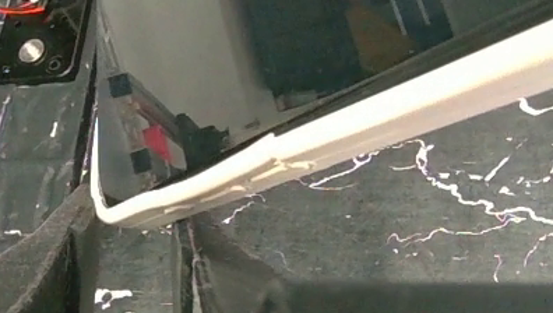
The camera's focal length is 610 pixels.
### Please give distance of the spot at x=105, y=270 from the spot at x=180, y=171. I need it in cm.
They're about 26.6 centimeters apart.

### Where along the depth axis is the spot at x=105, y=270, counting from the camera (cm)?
Roughly 34.3 centimeters.

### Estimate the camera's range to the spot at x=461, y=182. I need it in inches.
It's about 13.2 inches away.

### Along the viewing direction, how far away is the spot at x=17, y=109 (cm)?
I'd say 40.3 centimeters.

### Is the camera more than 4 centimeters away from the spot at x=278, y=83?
yep

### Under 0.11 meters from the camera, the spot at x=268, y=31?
yep

